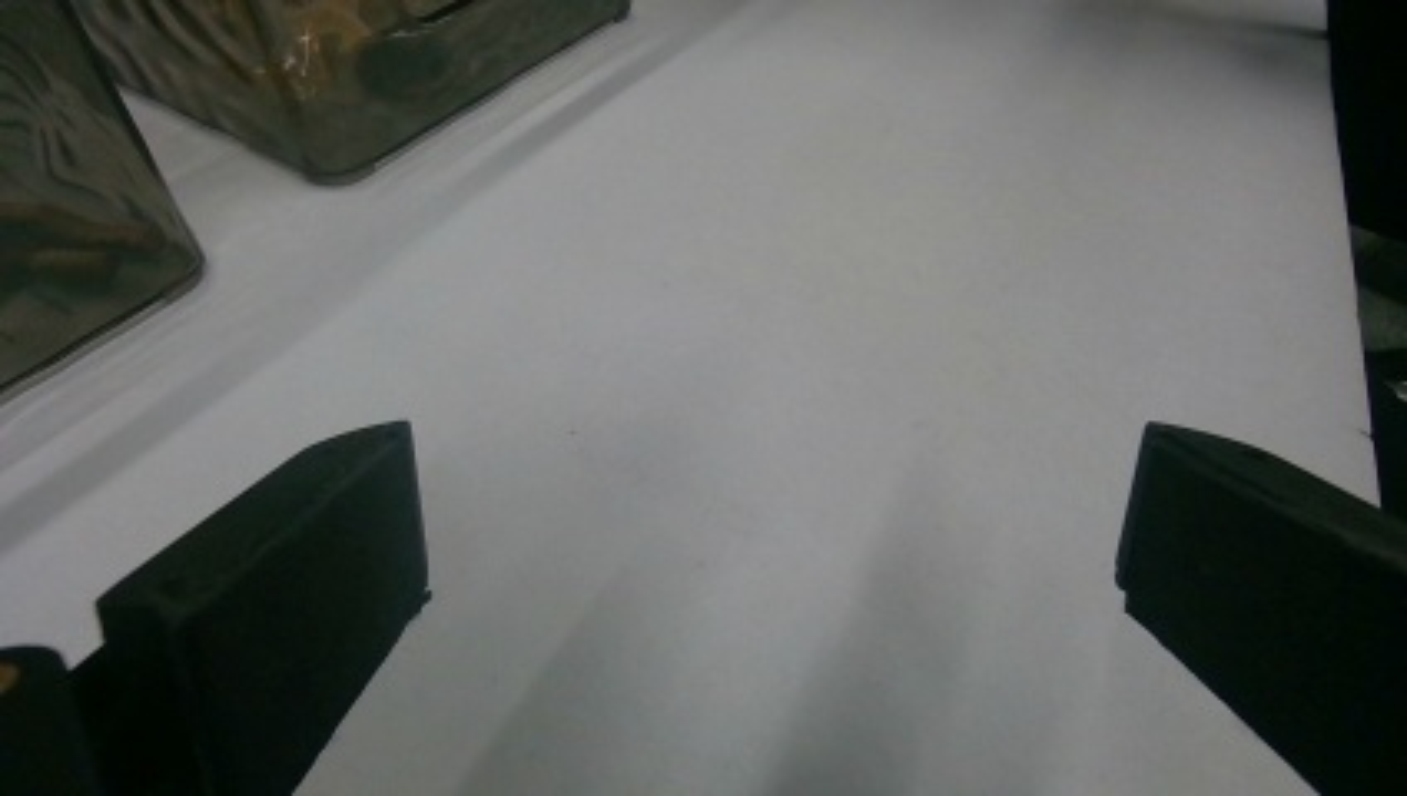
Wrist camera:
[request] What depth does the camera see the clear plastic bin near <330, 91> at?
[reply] Approximately 17.7 cm.
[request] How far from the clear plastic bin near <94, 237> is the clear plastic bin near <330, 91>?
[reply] They're about 6.3 cm apart.
